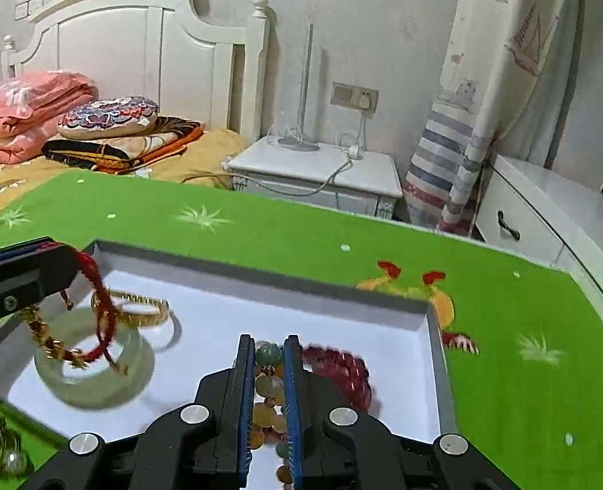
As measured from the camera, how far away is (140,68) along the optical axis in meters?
1.285

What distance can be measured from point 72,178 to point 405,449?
0.577 meters

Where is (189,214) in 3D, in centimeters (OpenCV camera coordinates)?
(-13.2, -3.7, 40.5)

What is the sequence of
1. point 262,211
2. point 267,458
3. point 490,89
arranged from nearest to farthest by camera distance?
point 267,458 < point 262,211 < point 490,89

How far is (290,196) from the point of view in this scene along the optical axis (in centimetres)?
105.5

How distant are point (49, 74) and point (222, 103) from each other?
80.9cm

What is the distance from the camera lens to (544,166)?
0.786 m

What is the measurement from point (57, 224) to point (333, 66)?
3.818 ft

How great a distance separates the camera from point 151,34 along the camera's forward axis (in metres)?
1.199

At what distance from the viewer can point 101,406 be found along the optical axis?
0.176 metres

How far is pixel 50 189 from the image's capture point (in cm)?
43.1

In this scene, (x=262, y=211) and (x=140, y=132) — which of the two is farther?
(x=140, y=132)

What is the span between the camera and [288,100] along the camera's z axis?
1.310 m

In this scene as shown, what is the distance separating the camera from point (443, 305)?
12.36 inches

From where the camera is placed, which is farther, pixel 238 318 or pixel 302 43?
pixel 302 43

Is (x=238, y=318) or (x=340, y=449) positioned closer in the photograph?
(x=340, y=449)

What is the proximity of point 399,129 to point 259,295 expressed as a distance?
47.44 inches

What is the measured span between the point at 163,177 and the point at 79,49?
3.351ft

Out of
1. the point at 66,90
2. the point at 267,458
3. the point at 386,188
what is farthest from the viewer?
the point at 66,90

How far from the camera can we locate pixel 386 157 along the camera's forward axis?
131.2cm

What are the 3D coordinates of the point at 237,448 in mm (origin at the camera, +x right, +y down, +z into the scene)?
(-14, 46, 69)

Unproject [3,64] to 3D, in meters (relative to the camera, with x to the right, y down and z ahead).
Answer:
(-1.686, -1.094, 1.302)

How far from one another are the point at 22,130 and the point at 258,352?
56.08 inches
